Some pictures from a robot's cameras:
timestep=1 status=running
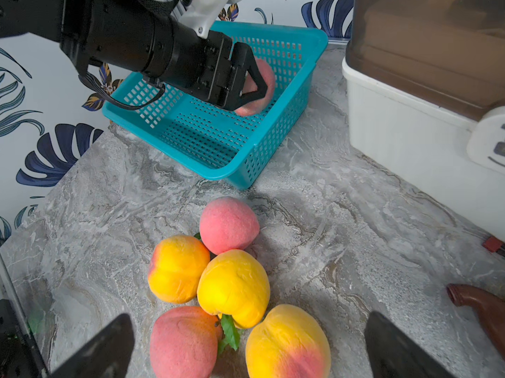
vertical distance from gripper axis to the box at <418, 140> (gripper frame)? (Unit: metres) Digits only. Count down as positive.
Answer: -0.027
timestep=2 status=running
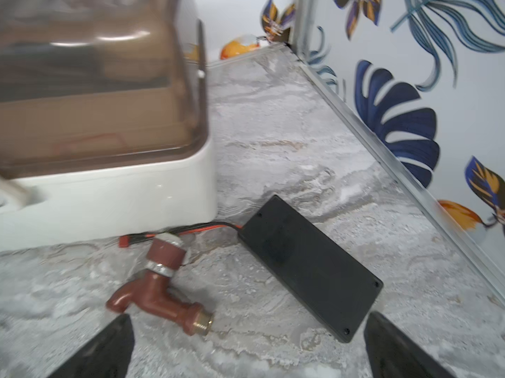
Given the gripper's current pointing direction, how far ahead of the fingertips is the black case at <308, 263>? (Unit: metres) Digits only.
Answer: 0.130
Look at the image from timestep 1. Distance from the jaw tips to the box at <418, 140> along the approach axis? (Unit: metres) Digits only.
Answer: 0.169
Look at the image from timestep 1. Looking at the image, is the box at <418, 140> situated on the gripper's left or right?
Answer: right
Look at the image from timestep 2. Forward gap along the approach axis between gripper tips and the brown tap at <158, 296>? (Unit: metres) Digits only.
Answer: 0.105
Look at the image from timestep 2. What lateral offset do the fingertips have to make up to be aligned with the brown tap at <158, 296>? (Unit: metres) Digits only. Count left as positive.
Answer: +0.095
